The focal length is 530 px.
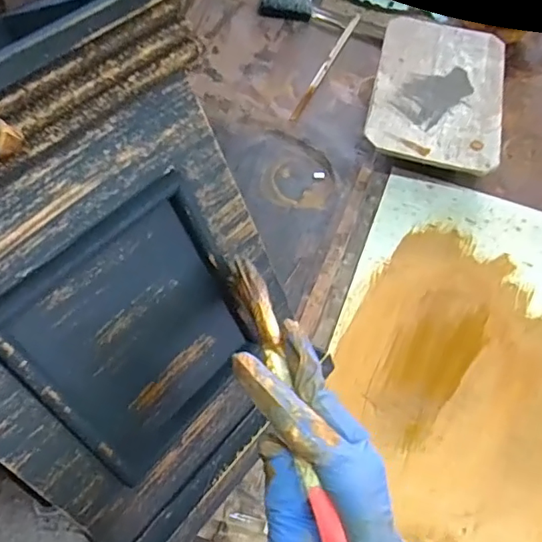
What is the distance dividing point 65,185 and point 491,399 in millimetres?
451

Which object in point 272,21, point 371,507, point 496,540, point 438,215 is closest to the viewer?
point 371,507

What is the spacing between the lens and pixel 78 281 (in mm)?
263

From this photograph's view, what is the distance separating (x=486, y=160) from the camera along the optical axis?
1.971ft

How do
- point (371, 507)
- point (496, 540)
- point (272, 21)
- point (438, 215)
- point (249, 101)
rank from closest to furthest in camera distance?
point (371, 507) < point (496, 540) < point (438, 215) < point (249, 101) < point (272, 21)

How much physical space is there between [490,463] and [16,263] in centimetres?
45.3

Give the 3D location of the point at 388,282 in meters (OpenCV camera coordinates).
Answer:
(0.129, 0.013, 0.575)

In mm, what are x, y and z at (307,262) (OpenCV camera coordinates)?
(41, -9, 591)

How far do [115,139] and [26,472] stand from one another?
0.174m

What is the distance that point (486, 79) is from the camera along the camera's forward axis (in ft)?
2.186

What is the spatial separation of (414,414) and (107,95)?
406mm

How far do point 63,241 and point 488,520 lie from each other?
0.436 metres

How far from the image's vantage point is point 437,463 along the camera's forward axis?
19.29 inches

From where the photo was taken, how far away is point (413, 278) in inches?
22.69

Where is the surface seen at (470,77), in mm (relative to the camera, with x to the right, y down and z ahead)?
(253, -245, 668)

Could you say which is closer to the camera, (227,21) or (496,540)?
(496,540)

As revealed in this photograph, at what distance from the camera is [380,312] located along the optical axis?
1.834 ft

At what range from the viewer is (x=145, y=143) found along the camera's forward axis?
0.268m

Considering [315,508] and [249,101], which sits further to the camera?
[249,101]

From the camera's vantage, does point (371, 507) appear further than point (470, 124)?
No

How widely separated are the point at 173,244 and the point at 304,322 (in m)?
0.284

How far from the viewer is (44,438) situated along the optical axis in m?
0.271

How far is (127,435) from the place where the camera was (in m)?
0.302
